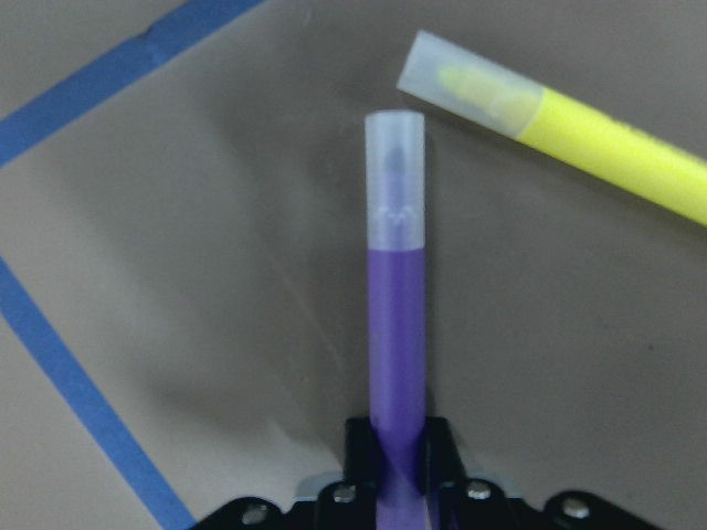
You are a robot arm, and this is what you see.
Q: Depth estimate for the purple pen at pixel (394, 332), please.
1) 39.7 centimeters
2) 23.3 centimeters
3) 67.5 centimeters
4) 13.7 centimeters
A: 4
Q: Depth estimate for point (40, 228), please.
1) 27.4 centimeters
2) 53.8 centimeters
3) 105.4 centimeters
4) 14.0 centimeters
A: 4
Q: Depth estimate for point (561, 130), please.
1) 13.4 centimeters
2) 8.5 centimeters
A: 1
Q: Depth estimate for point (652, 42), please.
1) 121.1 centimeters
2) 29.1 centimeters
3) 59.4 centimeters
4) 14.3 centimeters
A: 4
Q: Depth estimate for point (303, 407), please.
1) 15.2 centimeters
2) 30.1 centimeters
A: 1
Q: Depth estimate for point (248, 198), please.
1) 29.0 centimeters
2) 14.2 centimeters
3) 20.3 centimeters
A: 2
